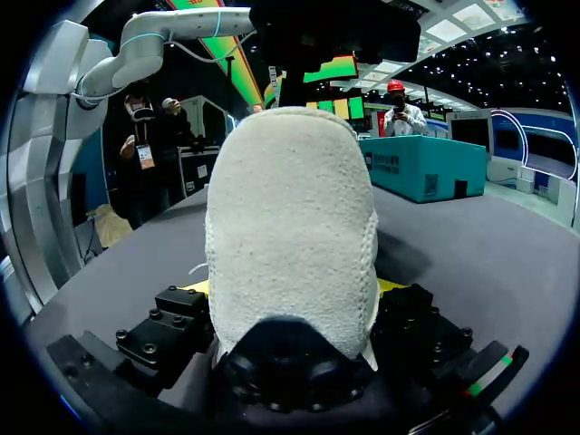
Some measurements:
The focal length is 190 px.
Q: Could you check which is nearer to the camera, pixel x=439, y=272 or pixel x=414, y=112?
A: pixel x=439, y=272
Q: Could you check which is nearer to the camera, pixel x=451, y=238 or pixel x=420, y=219?
A: pixel x=451, y=238
Q: Could you check which is nearer to the camera, pixel x=436, y=224 or pixel x=382, y=213?
A: pixel x=436, y=224
Q: Measure pixel x=382, y=213 to pixel x=451, y=238, straight line. No need to be exact. Spell it out.
A: five inches
Q: distance from camera to pixel x=383, y=101? No need to be exact. Spell it out.
A: two hundred thirty-one inches
Q: Give an estimate of the distance between pixel x=439, y=272 and pixel x=420, y=219. No need to be exact. Spell it out.
A: six inches
